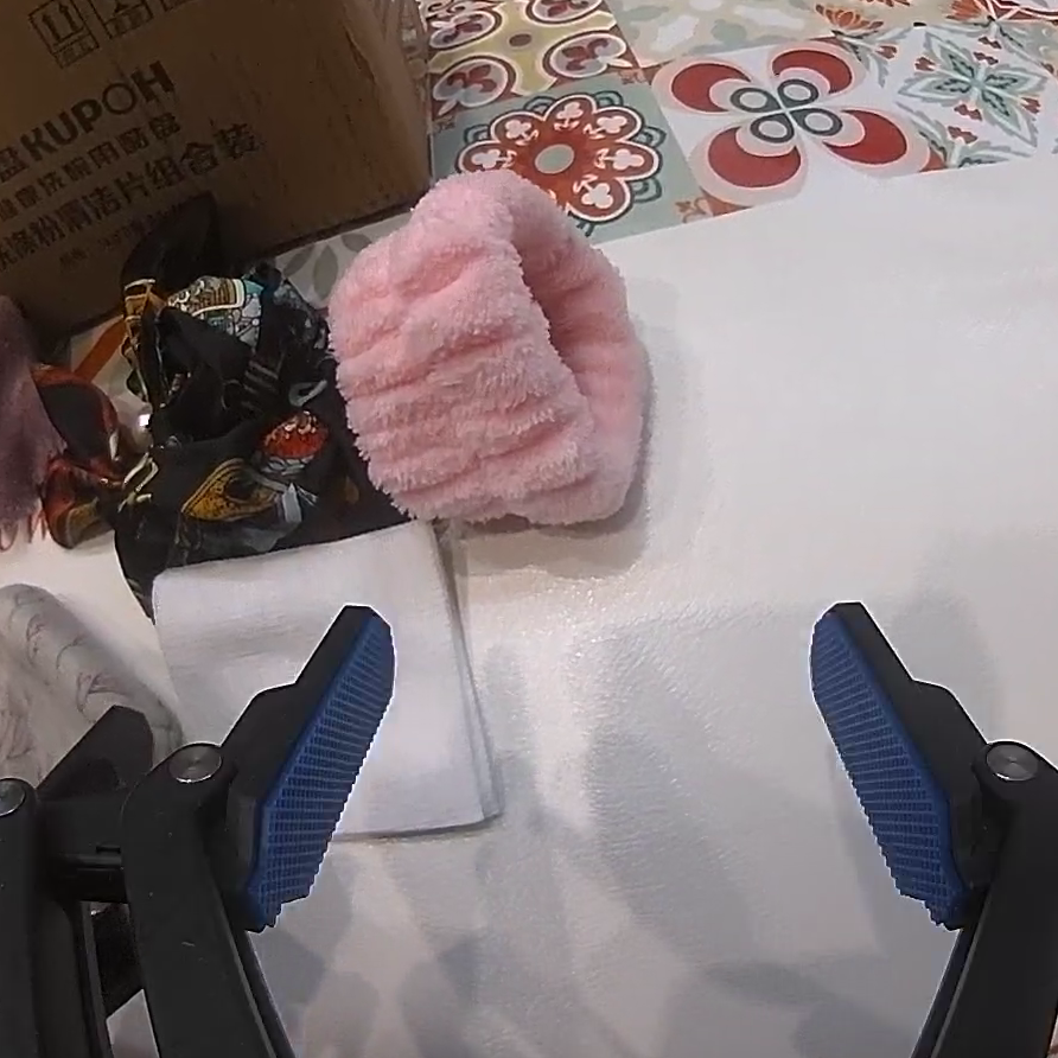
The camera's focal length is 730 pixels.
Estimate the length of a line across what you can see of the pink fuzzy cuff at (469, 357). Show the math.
True span ≈ 7.6 cm
Edges: (340, 381), (633, 328)
Apparent span = sqrt((633 - 340)^2 + (381 - 328)^2) = 298 px
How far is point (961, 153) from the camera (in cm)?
24.1
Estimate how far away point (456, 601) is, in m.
0.184
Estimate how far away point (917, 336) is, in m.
0.204
